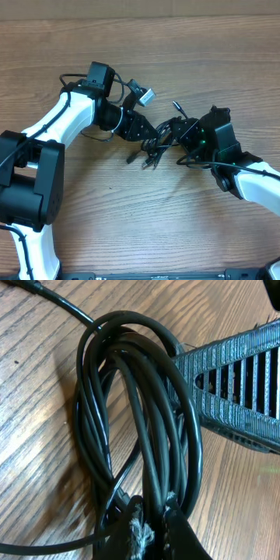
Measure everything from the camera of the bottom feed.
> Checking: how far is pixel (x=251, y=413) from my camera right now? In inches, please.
Approx. 3.7 inches
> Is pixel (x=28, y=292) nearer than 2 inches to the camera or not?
No
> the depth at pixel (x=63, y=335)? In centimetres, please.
Approx. 16.5 centimetres
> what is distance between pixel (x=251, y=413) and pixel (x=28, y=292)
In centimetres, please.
Approx. 14.3 centimetres
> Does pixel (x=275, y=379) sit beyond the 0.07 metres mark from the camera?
Yes
